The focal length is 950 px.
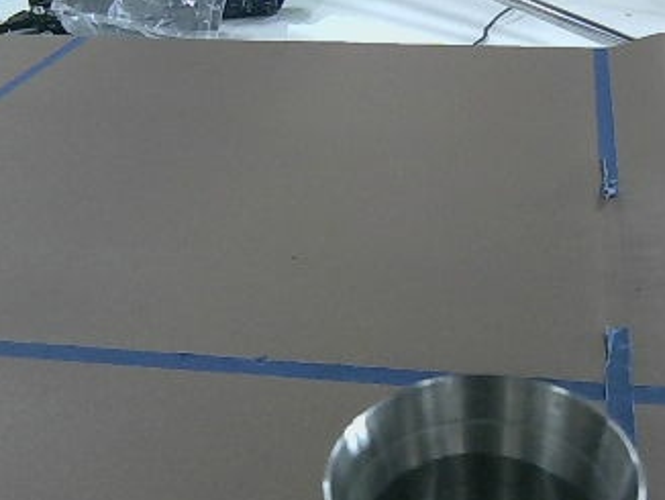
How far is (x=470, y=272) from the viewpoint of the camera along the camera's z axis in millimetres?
415

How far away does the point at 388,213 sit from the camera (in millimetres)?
469

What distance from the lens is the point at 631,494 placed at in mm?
138

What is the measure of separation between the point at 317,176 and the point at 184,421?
20.2cm

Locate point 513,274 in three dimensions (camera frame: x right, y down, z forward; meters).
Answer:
(0.079, 0.011, 0.410)

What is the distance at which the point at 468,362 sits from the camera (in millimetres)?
358

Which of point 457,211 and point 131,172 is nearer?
point 457,211

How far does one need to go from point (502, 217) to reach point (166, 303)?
0.16 meters

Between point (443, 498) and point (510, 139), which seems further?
point (510, 139)

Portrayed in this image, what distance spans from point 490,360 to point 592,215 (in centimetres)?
12.9

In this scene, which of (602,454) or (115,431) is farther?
(115,431)

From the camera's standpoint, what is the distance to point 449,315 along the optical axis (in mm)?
386

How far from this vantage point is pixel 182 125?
0.59 metres

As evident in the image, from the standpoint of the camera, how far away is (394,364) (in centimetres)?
36.0

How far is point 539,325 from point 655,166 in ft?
0.55

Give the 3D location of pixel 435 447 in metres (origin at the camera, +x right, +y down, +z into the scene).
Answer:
(0.018, 0.034, 0.161)

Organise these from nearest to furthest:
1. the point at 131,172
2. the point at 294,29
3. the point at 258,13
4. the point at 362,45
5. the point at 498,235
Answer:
the point at 498,235 → the point at 131,172 → the point at 362,45 → the point at 294,29 → the point at 258,13

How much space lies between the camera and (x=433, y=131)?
1.823ft

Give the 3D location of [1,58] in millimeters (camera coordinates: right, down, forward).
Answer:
(-245, -143, 729)

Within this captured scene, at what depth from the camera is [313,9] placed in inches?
46.47

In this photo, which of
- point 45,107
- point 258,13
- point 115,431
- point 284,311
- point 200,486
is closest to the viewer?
point 200,486

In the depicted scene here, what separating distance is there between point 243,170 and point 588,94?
22.7 centimetres

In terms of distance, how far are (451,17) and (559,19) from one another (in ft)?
0.64
